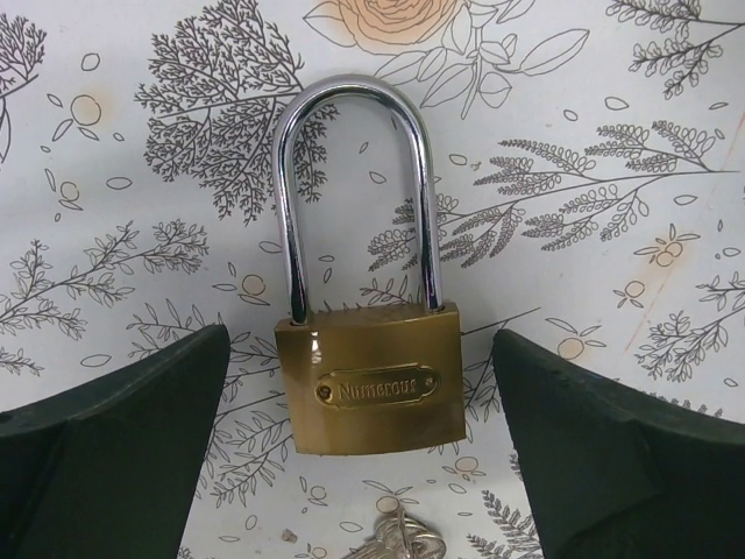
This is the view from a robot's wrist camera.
Tell me whether the jaws would still fall short of the steel shackle at [347, 84] once pushed 20 mm along their axis.
yes

Give the lateral move that would center the gripper on the padlock at [370, 373].
right 4 mm

lateral offset of the steel shackle at [347, 84] from the gripper fingers?
left 3 mm

